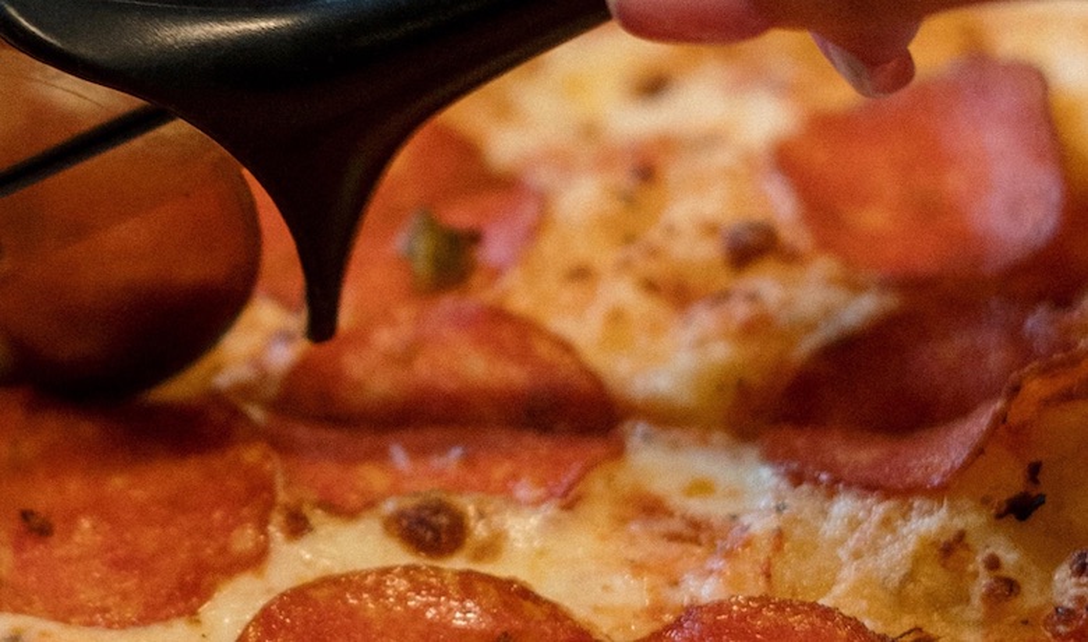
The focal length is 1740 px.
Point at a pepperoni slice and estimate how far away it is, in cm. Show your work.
Pixel: (431, 462)
Opposite edges: (283, 462), (621, 451)
Size in the image = √((621 - 283)² + (462 - 451)²) = 338 px
Real size ≈ 4.0 cm
Depth = focal length · real size / size in the image = 1740 · 4.0 / 338 = 20.6 cm
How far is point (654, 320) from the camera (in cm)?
22.4
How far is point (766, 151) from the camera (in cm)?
24.7
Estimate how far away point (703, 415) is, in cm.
21.3
